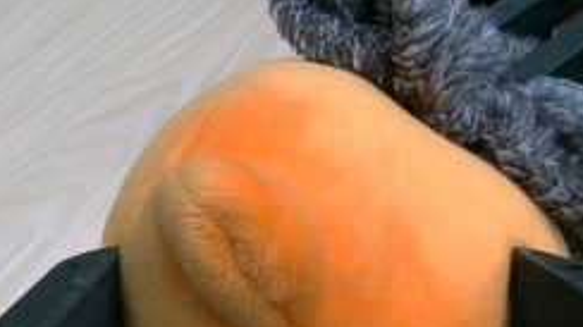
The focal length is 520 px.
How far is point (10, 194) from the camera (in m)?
0.21
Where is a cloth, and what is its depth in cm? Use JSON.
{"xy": [366, 17], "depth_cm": 12.2}
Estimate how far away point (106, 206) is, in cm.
21.4
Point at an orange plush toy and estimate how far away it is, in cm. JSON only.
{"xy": [314, 230], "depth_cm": 7.6}
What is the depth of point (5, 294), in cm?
18.1
